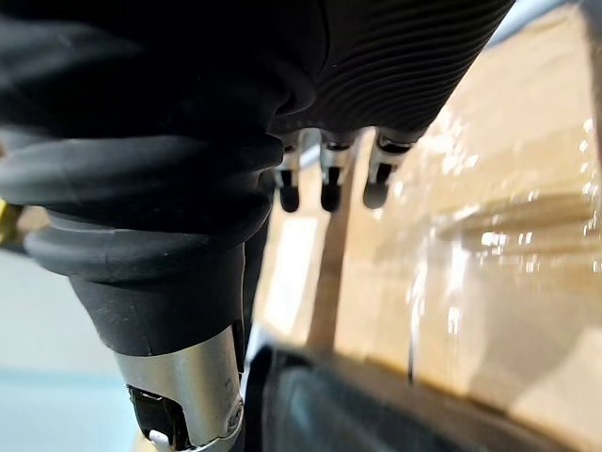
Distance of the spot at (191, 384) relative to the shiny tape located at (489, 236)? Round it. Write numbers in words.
Sixteen centimetres.
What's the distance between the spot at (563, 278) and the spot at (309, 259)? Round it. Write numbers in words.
Twenty-two centimetres.
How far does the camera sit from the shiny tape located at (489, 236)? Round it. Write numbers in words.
Sixteen centimetres.
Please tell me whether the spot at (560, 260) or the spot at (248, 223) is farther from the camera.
The spot at (560, 260).
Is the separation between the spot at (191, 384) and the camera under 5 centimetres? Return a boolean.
False
